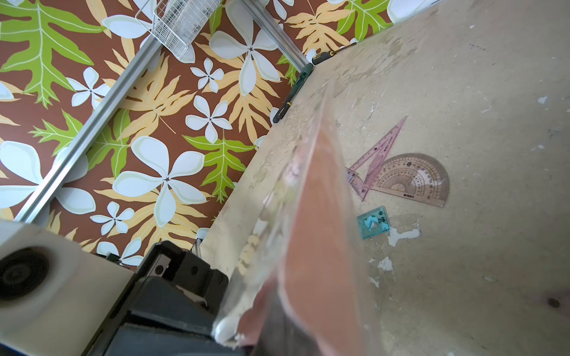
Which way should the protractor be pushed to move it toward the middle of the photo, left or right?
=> left
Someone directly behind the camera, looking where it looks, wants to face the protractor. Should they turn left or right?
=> right
